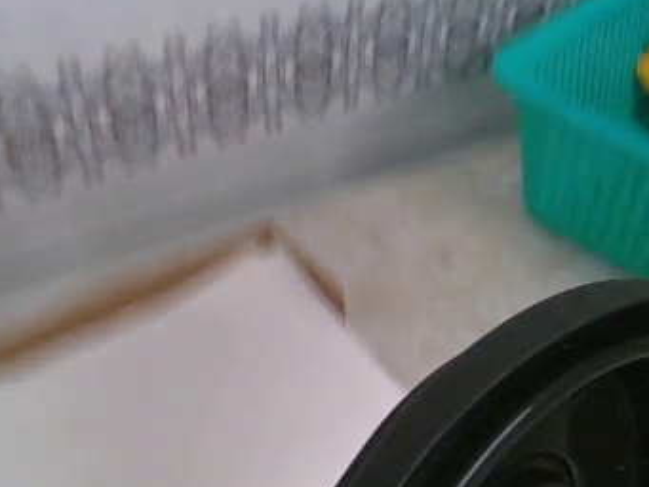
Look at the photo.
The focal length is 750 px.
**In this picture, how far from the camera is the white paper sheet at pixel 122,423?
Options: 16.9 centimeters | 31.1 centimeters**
31.1 centimeters

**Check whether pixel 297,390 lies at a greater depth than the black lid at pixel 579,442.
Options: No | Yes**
Yes

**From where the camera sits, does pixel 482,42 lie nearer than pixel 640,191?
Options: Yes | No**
No

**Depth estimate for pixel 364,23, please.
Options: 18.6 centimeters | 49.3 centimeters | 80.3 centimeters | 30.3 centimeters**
49.3 centimeters

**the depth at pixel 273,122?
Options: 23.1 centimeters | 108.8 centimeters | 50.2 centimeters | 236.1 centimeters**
50.2 centimeters

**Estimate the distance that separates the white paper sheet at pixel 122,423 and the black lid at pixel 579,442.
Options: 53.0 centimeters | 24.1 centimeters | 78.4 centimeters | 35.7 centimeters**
24.1 centimeters

